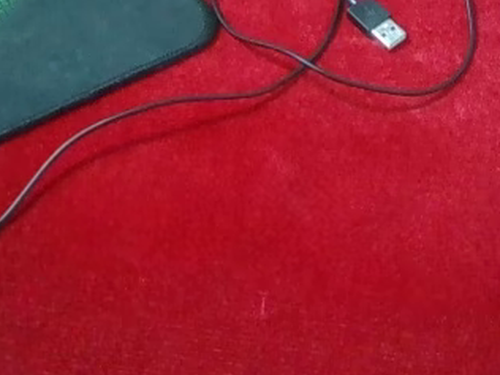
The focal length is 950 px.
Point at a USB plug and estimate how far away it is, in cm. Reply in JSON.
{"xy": [369, 16], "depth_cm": 46.2}
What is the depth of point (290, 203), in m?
0.405
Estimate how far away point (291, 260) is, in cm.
38.9
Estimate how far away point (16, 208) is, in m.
0.411
